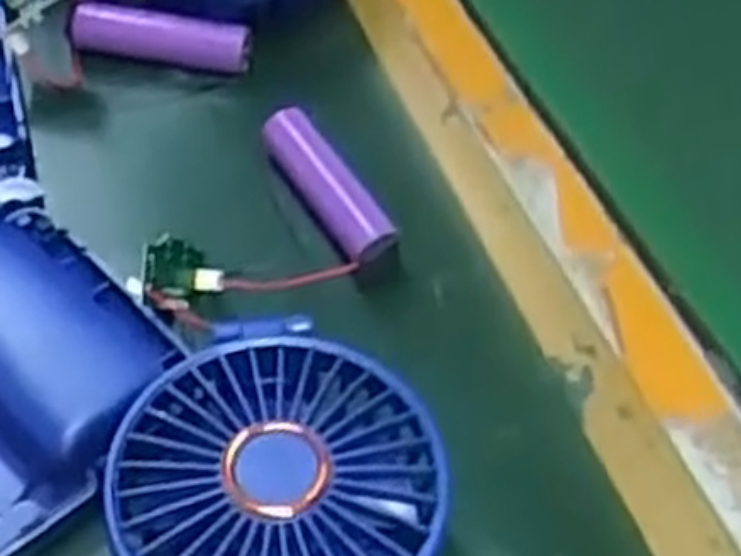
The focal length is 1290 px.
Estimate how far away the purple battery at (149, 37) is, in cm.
47.5
